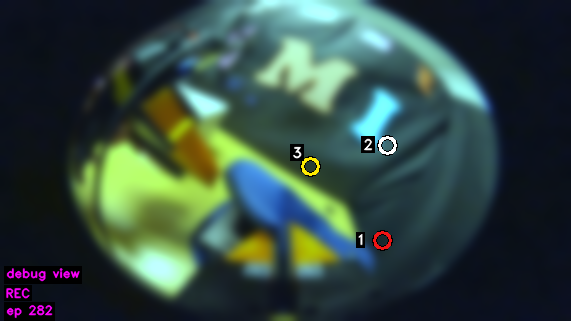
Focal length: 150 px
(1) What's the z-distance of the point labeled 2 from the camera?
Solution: 53.7 cm.
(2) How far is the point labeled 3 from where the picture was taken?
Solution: 63.4 cm.
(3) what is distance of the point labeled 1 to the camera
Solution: 52.5 cm.
